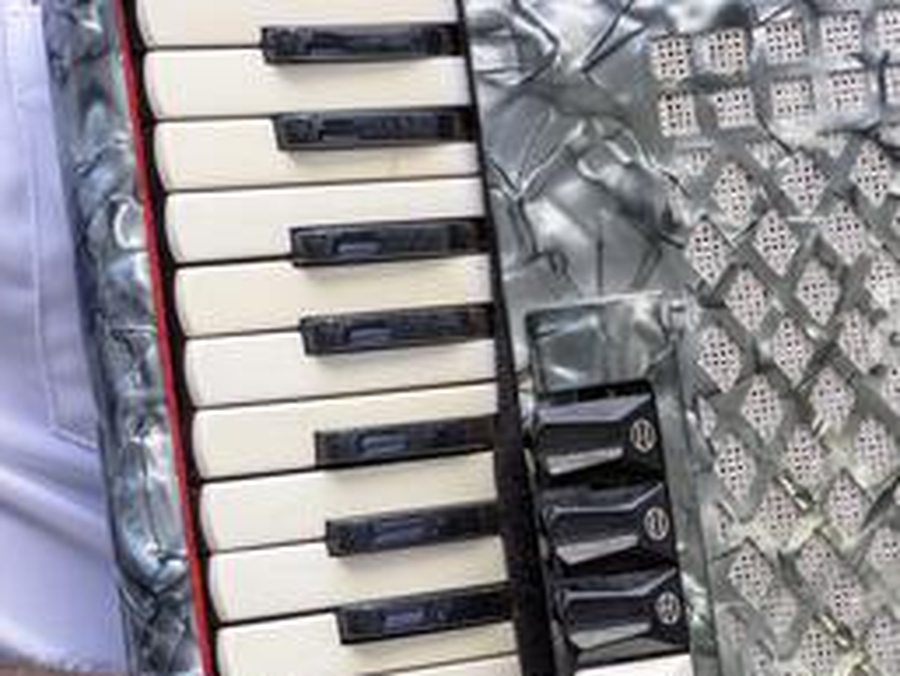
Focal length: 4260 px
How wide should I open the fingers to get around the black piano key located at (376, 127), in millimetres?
about 10 millimetres
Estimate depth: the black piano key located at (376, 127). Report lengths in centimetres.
about 126 centimetres
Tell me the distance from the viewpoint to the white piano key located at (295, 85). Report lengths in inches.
about 49 inches
